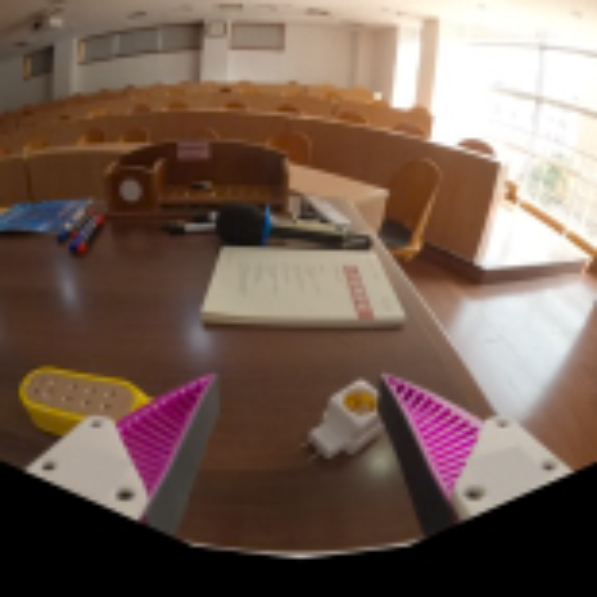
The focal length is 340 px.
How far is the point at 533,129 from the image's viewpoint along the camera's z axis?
326.2cm

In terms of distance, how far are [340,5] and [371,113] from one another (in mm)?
2393

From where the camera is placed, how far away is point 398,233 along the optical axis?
79.72 inches

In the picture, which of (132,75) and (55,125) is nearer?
(55,125)

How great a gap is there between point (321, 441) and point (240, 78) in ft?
23.79

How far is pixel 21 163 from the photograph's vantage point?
199.5 cm

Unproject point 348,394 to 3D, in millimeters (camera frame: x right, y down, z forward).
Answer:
(40, 80, 267)

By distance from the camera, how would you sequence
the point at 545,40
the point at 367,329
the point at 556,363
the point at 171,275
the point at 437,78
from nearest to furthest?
the point at 367,329 → the point at 171,275 → the point at 556,363 → the point at 545,40 → the point at 437,78

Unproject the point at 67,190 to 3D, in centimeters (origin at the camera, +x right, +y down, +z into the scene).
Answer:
(-185.6, -78.8, 211.5)

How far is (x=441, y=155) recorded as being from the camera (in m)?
2.10

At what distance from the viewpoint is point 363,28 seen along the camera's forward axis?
5.21m

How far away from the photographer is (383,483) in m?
0.25

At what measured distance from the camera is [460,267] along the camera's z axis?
2.41m

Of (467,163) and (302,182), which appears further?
(467,163)

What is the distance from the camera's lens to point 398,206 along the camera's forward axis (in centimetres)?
203.7

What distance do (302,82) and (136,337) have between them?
7.15m

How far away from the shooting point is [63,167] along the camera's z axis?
6.620 feet

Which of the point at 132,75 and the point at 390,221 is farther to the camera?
the point at 132,75

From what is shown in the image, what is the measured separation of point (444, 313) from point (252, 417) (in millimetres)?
2017

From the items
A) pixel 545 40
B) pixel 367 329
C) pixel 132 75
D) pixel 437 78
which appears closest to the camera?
pixel 367 329

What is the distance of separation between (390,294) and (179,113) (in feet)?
10.53

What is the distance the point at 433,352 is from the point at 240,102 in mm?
4048

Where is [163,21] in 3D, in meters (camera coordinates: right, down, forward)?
(-2.643, -5.147, 4.353)
